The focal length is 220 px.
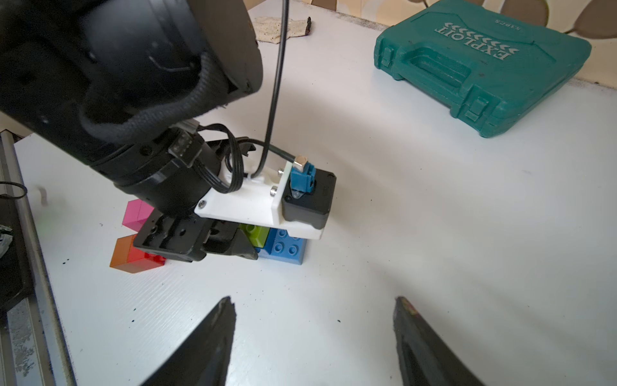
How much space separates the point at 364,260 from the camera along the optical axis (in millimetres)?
238

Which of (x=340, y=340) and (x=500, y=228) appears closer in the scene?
(x=340, y=340)

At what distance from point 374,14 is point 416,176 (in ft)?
1.469

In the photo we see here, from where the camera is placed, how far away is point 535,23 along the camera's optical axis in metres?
0.359

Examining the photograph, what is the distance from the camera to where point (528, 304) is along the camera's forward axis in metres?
0.202

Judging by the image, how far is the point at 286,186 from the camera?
141mm

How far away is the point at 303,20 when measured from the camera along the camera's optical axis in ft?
1.765

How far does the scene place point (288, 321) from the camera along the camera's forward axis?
0.710 ft

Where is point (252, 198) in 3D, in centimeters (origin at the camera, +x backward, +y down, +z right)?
(-15.0, 0.6, -4.1)

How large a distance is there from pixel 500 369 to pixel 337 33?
58.1 cm

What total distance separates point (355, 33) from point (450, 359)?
1.871ft

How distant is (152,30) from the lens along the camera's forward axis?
0.083m

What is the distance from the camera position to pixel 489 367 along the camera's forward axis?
0.183 m

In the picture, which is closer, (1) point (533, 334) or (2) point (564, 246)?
(1) point (533, 334)

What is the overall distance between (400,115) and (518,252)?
0.725 feet

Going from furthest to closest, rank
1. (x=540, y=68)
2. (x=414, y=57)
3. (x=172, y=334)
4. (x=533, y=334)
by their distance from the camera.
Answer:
(x=414, y=57), (x=540, y=68), (x=172, y=334), (x=533, y=334)

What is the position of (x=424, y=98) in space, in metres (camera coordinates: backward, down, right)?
(-0.357, -0.141, 0.186)

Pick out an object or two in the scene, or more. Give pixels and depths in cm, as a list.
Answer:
- teal case [480, 63]: 29.9 cm
